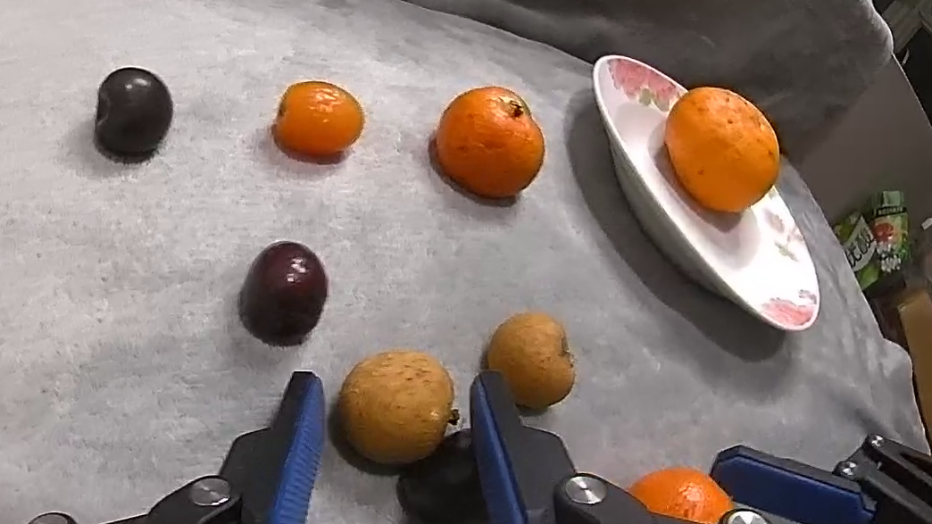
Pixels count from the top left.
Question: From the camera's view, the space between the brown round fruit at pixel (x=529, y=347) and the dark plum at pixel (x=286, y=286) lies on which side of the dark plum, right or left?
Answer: right

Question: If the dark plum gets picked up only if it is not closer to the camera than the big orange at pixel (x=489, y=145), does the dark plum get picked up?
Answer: no

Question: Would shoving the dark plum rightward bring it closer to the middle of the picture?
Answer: yes

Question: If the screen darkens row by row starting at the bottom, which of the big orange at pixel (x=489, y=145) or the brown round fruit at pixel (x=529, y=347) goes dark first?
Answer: the brown round fruit

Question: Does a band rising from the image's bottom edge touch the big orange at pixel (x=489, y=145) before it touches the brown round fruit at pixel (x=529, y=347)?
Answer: no

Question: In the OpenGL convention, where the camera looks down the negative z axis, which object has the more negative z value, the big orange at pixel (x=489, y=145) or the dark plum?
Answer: the big orange

